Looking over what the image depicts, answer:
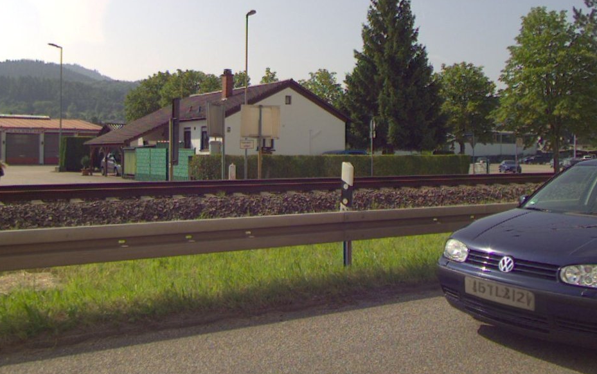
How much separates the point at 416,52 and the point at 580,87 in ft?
37.9

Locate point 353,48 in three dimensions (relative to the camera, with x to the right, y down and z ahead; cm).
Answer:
(377, -935, 4460)

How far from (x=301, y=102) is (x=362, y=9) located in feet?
30.8

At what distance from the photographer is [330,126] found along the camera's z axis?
40.9m

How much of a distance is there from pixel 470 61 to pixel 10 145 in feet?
166

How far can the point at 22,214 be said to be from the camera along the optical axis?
8770 millimetres

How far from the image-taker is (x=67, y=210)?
920cm

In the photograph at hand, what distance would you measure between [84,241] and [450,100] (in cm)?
5041

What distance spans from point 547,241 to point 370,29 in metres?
39.6

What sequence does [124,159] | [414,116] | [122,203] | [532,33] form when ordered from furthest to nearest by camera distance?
[532,33]
[414,116]
[124,159]
[122,203]

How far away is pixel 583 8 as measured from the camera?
5000cm

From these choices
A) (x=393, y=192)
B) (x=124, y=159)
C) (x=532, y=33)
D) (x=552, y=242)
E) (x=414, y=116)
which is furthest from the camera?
(x=532, y=33)

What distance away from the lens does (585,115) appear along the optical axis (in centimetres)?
4533

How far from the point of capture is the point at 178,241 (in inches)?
229

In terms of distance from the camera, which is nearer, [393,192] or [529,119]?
[393,192]

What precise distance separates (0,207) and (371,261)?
5370mm

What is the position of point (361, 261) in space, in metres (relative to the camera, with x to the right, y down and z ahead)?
(0.67, 0.76, 7.13)

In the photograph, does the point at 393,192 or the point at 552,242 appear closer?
the point at 552,242

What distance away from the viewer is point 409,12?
142 ft

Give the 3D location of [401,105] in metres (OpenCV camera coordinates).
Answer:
(6.55, -5.12, 41.83)

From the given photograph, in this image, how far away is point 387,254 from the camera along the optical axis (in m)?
7.56

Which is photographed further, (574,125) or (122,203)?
(574,125)

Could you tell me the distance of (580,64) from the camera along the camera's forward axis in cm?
4544
